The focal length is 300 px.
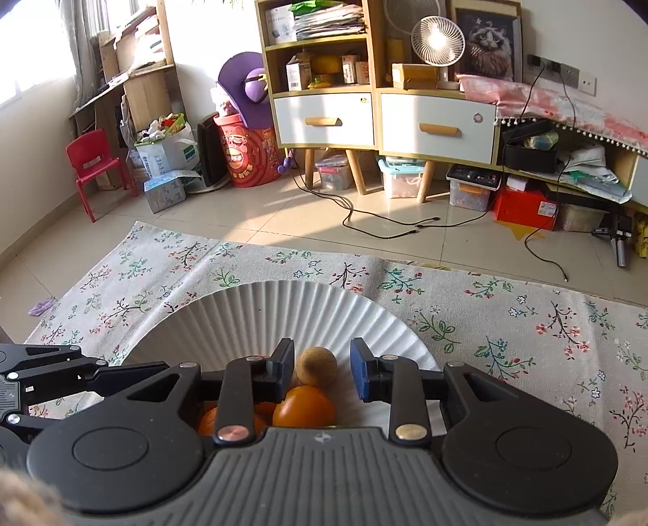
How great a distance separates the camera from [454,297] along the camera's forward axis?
23.1 cm

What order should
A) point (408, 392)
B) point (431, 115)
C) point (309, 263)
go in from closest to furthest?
point (408, 392)
point (309, 263)
point (431, 115)

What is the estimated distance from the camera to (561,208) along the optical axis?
0.763 metres

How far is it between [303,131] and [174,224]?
634 millimetres

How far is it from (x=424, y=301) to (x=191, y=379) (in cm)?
19.8

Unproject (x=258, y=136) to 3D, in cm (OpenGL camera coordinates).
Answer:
(-26.0, 57.8, -114.3)

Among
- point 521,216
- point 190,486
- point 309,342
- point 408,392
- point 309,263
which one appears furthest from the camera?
point 521,216

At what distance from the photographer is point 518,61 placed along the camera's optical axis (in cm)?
68.2

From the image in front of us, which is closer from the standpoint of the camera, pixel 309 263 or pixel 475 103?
pixel 309 263

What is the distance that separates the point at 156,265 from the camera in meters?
0.323

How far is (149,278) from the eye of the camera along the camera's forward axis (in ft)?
1.003

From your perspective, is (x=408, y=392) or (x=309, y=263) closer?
(x=408, y=392)

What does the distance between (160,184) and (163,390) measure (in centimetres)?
140.1

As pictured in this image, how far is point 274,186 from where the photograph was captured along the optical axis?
1235mm

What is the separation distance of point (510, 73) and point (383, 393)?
118.1cm

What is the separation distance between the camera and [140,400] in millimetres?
61

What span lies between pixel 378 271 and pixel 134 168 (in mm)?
1769

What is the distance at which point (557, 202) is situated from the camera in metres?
0.737

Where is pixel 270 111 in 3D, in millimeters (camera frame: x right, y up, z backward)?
(-201, 645, -1050)

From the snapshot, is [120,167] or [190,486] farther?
[120,167]

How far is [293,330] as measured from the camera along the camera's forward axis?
7.91 inches

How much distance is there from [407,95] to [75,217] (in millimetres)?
2021

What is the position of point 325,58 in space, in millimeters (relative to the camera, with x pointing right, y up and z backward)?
(14, 780, -883)
